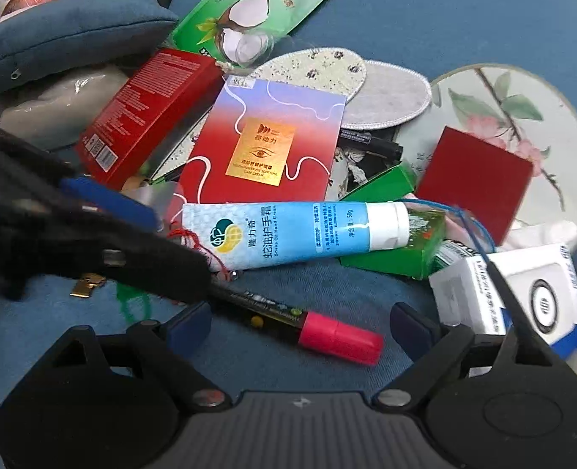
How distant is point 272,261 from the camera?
0.583 feet

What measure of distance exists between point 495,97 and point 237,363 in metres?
0.277

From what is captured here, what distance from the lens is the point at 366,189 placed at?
0.685 feet

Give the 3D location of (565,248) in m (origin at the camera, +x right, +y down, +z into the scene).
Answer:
(0.192, 0.010, 0.155)

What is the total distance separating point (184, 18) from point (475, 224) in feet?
1.564

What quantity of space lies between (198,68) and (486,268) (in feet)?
0.802

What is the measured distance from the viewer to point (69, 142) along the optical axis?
298 millimetres

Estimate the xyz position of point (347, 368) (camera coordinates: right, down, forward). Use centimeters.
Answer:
(2.9, 6.7, 14.7)

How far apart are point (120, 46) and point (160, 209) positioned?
0.180 meters

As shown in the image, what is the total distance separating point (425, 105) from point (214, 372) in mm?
258

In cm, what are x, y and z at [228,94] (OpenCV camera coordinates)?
(-4.8, -11.0, 22.8)

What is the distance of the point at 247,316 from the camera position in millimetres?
156

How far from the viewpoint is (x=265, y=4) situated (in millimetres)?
311

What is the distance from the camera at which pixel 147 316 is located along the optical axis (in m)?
0.151

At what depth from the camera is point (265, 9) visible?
12.20 inches

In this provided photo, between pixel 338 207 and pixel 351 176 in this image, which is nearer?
pixel 338 207

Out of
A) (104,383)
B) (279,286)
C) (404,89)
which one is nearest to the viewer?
(104,383)

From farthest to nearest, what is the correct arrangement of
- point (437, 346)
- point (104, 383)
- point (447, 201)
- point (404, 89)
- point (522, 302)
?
point (404, 89) → point (447, 201) → point (522, 302) → point (437, 346) → point (104, 383)

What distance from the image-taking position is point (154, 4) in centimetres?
21.4

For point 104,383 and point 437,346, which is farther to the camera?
point 437,346

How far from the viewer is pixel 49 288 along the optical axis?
0.150 meters

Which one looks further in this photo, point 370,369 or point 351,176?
point 351,176

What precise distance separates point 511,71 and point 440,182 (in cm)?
12.6
